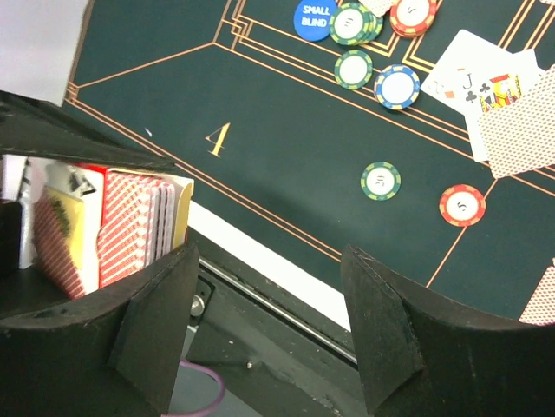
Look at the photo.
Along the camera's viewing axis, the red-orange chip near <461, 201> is 32.7 cm out.
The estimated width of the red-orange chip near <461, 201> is 4.1 cm.
